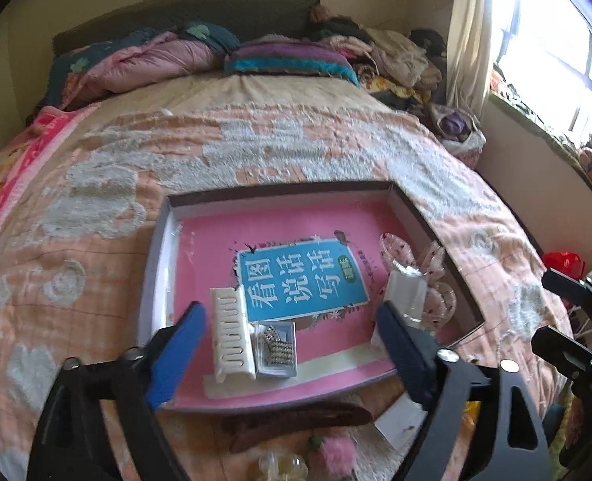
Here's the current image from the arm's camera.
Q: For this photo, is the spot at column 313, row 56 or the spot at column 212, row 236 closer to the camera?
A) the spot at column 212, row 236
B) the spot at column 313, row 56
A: A)
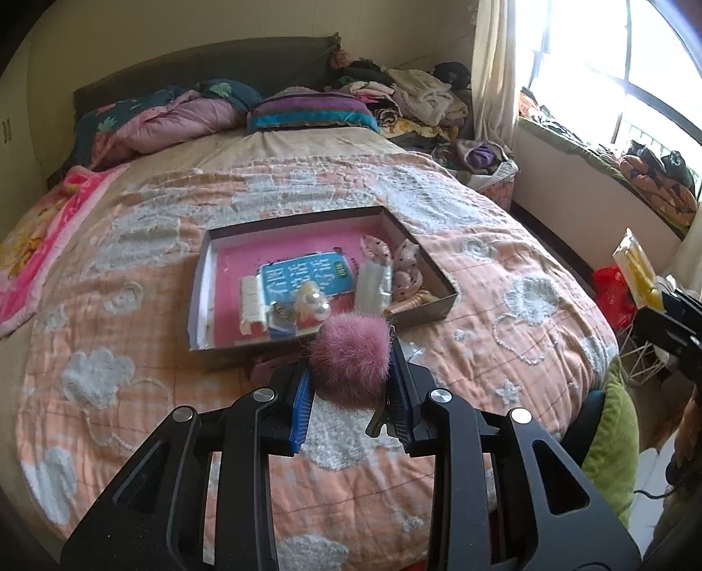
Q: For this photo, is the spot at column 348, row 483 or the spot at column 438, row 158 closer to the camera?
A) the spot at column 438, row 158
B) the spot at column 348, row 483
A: B)
